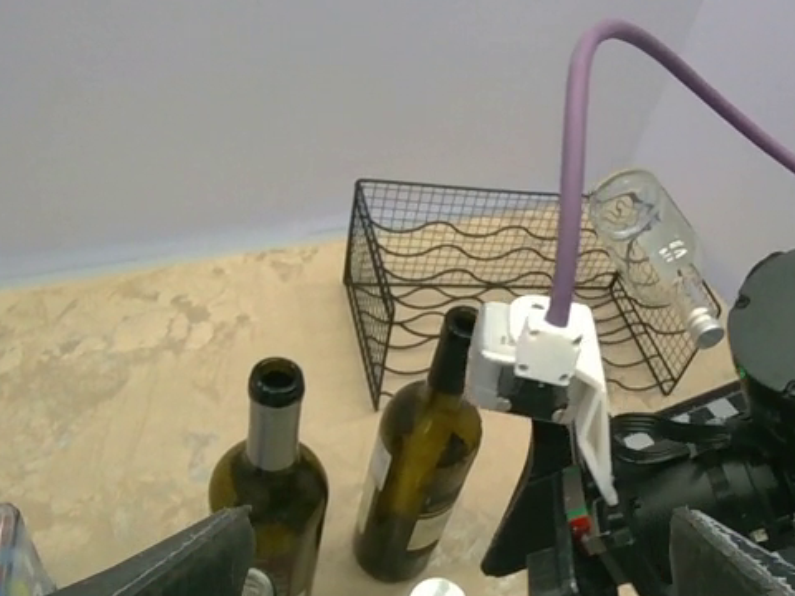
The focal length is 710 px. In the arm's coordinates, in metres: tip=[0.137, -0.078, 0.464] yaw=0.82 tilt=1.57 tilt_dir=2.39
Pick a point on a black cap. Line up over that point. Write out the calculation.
Black cap: at (275, 378)
Spot straight below the gripper: below the image
Error right in the image ≈ -0.067 m
Error up in the image ≈ 0.181 m
Image right, in the arm's axes = (cos(yaw), sin(yaw)) = (cos(0.82), sin(0.82)) = (0.682, 0.731)
Image up, in the arm's axes = (-sin(yaw), cos(yaw)) = (-0.731, 0.682)
Move = error right × image right + error up × image up = -0.067 × (0.682, 0.731) + 0.181 × (-0.731, 0.682) = (-0.178, 0.074) m
Target = tip + move = (0.137, -0.078) + (-0.178, 0.074) = (-0.041, -0.004) m
Length of the move = √((-0.178)² + 0.074²) = 0.193 m
Already lined up (within 0.02 m)? 0.193 ≥ 0.02, so no
